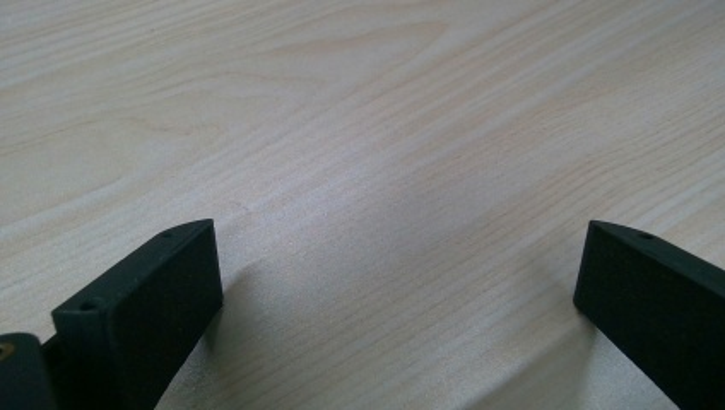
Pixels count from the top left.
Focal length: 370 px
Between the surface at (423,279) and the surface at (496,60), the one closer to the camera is the surface at (423,279).
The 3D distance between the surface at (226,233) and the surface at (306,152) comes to 4.3 cm.
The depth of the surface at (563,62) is 17.3 cm.
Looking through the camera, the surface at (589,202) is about 13.7 cm away.
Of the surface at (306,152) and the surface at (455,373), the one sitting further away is the surface at (306,152).
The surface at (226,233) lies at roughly 13.1 cm from the camera.
